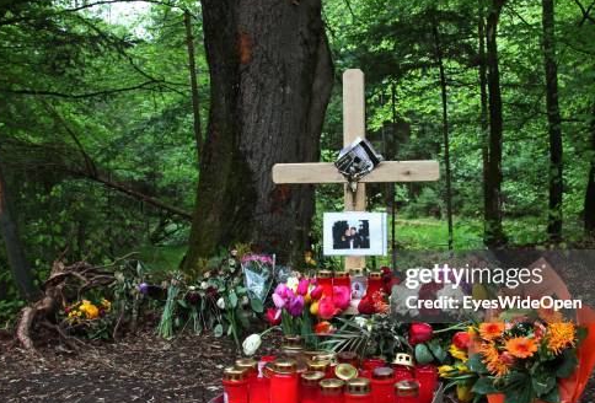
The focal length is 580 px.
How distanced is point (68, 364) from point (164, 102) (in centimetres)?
913

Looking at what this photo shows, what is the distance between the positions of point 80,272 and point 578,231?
7510 mm

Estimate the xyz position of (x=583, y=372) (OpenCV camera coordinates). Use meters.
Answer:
(1.26, 0.76, 2.49)

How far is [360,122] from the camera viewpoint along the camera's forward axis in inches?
158

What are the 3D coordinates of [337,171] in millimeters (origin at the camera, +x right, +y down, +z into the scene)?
(278, -208, 3972)

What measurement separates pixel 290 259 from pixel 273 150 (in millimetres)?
879

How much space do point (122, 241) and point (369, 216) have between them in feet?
15.4

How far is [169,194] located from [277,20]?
6.92 meters

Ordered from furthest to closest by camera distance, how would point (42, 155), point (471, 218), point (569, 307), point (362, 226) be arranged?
point (471, 218) → point (42, 155) → point (362, 226) → point (569, 307)

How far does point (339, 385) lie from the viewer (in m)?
2.51

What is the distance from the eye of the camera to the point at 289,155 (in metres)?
4.63

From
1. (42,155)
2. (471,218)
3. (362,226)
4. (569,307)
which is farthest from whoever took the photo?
(471,218)

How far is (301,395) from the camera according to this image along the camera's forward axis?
265 cm

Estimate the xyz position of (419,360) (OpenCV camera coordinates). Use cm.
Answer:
(62, 81, 291)

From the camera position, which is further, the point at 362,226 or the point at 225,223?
the point at 225,223

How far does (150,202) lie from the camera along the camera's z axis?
7934 millimetres

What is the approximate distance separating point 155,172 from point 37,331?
6897 mm

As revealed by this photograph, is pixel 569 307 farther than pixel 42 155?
No

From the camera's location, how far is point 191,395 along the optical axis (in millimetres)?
3031

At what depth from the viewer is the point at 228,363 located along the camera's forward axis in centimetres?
348

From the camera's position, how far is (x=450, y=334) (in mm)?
3072

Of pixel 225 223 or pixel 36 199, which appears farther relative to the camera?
pixel 36 199

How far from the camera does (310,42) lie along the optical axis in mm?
4780
